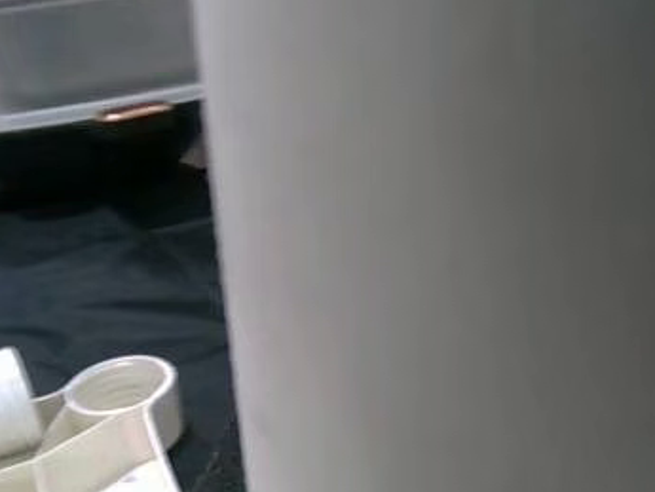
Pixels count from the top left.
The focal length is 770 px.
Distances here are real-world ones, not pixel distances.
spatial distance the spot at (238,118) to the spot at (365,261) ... 1.3 cm
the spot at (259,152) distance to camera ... 5.2 cm
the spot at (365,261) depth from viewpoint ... 4.8 cm
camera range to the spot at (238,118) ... 5.3 cm
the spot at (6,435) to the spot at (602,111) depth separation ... 24.1 cm
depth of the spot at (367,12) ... 4.4 cm
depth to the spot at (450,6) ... 4.1 cm
